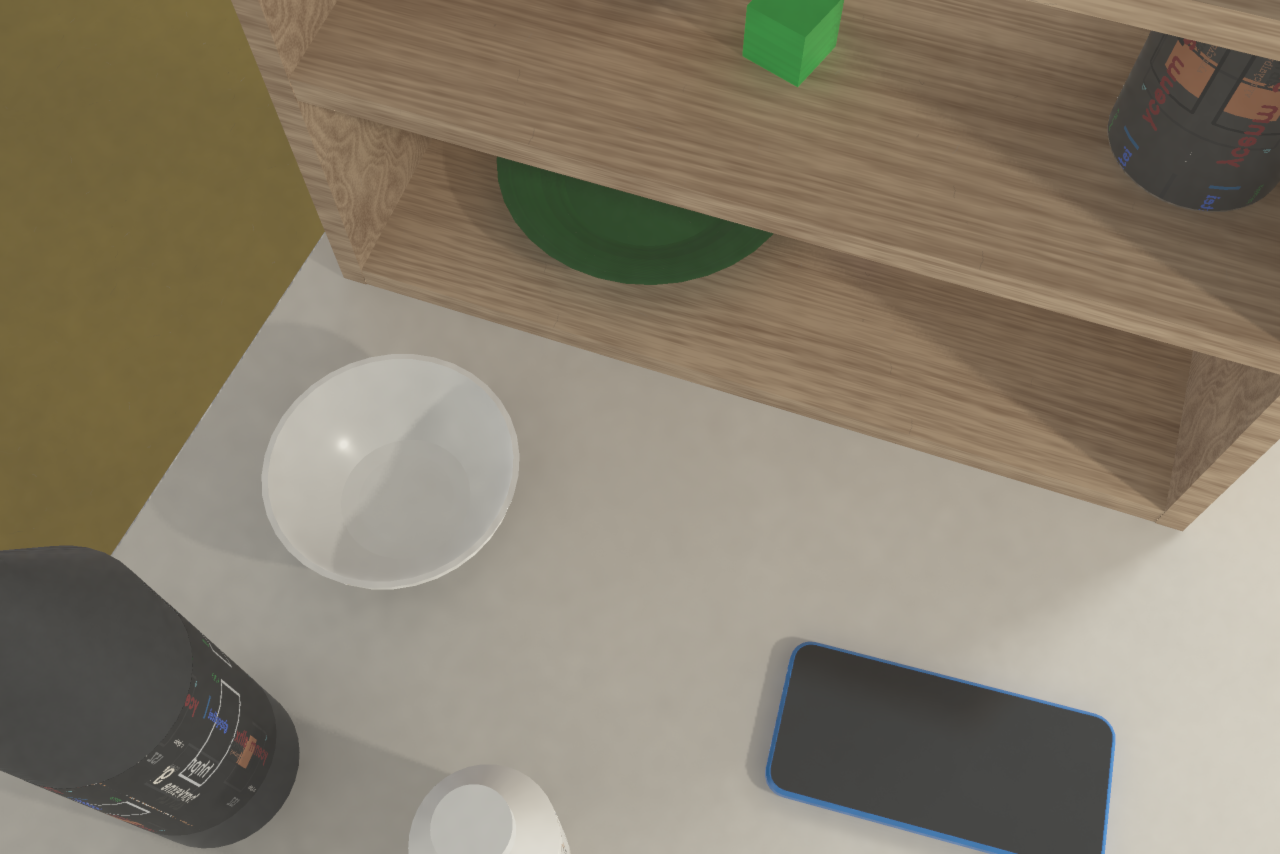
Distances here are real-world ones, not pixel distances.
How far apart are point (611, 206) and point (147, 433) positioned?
2.972 ft

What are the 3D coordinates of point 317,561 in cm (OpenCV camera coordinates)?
(-15.4, 6.4, 58.3)

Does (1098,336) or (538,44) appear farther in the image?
(1098,336)

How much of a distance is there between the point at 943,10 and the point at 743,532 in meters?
0.27

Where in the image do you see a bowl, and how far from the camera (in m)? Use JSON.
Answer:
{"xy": [390, 471], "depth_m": 0.635}

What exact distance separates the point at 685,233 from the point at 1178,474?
28.7 cm

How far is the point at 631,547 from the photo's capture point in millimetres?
620

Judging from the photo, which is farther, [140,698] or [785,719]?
[785,719]

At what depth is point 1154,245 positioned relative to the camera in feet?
1.64

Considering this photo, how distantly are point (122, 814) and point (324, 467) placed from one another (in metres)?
0.20

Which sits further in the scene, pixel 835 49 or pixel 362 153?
pixel 362 153

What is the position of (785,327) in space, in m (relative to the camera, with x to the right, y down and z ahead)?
(0.079, -0.054, 0.661)

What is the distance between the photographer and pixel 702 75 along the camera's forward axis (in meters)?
0.54

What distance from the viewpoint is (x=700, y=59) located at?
54.7 centimetres

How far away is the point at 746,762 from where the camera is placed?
571 millimetres

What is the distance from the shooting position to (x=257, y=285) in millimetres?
1490

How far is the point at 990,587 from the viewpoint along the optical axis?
1.996 feet

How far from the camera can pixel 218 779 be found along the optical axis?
1.599ft
